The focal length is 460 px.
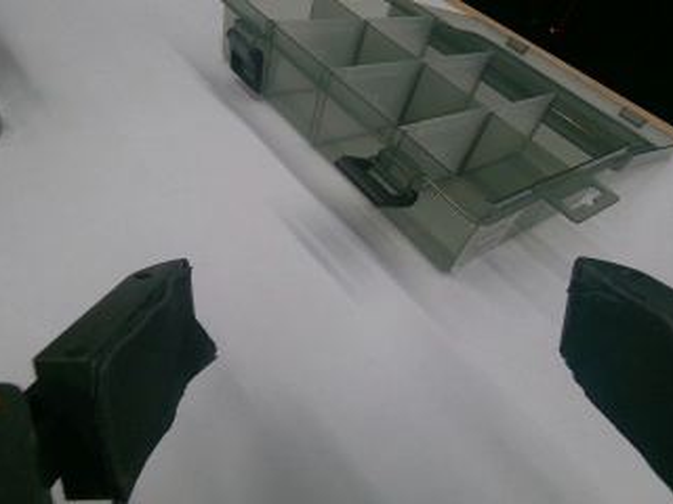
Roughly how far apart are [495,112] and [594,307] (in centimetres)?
15.8

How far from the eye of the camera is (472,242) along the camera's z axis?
179 millimetres

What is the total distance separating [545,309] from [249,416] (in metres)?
0.133

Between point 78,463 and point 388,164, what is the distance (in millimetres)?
148

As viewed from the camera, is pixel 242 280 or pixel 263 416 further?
pixel 242 280

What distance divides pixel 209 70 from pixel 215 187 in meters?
0.103

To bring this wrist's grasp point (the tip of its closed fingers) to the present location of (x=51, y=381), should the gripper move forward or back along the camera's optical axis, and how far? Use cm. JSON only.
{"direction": "back", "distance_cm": 5.4}

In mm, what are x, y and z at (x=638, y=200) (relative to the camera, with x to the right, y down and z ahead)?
(188, -32, 283)

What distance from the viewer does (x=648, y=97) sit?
1.529 m

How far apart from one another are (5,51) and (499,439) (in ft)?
0.916

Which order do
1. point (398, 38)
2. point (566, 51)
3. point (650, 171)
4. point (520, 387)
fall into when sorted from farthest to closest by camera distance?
point (566, 51) → point (650, 171) → point (398, 38) → point (520, 387)

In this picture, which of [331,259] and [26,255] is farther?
[331,259]

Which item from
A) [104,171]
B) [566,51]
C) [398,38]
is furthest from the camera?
[566,51]

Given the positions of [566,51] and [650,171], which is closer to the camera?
[650,171]

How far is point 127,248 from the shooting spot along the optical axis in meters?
0.162

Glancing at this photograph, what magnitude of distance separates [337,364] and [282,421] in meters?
0.027

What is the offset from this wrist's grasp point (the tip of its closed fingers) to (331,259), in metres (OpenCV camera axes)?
(-0.011, -0.004, 0.071)

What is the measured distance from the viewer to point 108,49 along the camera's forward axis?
0.816ft

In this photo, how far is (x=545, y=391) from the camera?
0.544ft

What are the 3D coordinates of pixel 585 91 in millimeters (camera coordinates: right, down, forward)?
(209, -135, 380)

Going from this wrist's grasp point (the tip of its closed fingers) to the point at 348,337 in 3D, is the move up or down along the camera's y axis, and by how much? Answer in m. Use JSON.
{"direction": "down", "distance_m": 0.023}

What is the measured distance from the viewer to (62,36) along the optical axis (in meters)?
0.245

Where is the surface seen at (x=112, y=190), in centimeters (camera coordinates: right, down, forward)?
(-8.8, -2.4, 17.9)

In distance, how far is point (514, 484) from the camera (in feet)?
0.455

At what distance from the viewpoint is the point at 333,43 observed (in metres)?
0.257

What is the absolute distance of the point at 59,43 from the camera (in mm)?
241

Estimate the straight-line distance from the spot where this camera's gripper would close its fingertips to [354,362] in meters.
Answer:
0.052
